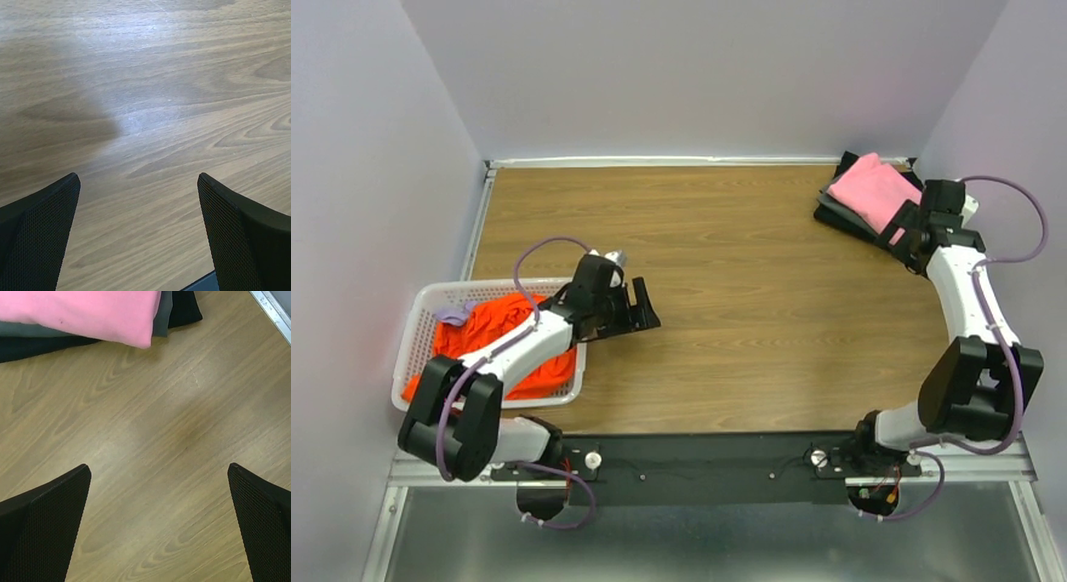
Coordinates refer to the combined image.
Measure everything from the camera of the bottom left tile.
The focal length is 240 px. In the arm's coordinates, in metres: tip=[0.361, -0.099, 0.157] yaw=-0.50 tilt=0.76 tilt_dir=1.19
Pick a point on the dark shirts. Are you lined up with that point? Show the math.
Dark shirts: pixel (14, 350)
Going straight down, the gripper lands at: (175, 440)
Error right in the picture ≈ -0.176 m
Error up in the picture ≈ 0.103 m
Picture right, in the arm's axes = (cos(yaw), sin(yaw)) = (cos(-0.50), sin(-0.50)) = (0.878, -0.479)
Picture up, in the arm's axes = (-sin(yaw), cos(yaw)) = (0.479, 0.878)
Move = error right × picture right + error up × picture up = -0.176 × (0.878, -0.479) + 0.103 × (0.479, 0.878) = (-0.105, 0.175) m
Goal = tip + move = (0.361, -0.099) + (-0.105, 0.175) = (0.256, 0.076) m
Length of the move = √((-0.105)² + 0.175²) = 0.204 m
Lined up (within 0.02 m)? 0.204 ≥ 0.02, so no
